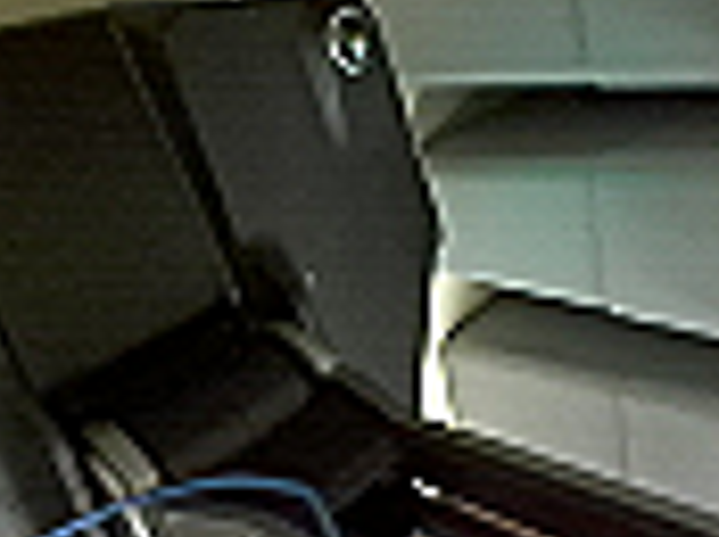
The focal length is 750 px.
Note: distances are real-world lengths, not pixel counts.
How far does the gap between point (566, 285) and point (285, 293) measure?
20.69 inches

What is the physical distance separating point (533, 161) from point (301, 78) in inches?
17.67

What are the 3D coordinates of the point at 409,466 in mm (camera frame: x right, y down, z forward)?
(30, 121, 459)

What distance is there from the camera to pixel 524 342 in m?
1.206

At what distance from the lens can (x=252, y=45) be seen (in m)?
0.621

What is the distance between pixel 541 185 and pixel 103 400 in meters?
0.662

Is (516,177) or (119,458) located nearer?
(119,458)

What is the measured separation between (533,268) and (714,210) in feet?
0.871

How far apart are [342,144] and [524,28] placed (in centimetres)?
38.1

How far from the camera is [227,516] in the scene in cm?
40.7

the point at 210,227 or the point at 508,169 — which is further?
the point at 508,169

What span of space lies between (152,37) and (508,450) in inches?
15.56

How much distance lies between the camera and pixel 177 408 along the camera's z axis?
484 millimetres

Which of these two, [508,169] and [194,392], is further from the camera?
[508,169]

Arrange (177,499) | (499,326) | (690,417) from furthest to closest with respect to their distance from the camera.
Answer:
(499,326) > (690,417) > (177,499)

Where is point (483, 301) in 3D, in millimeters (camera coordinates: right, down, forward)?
(220, 58, 1329)

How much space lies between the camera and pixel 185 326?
586 millimetres

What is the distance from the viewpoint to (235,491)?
1.413 ft

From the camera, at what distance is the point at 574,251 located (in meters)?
0.988

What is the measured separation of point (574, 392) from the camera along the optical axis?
3.557ft

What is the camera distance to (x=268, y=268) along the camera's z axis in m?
0.611

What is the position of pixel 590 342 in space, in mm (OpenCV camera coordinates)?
(354, 114, 1146)

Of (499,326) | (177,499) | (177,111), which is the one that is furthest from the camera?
(499,326)
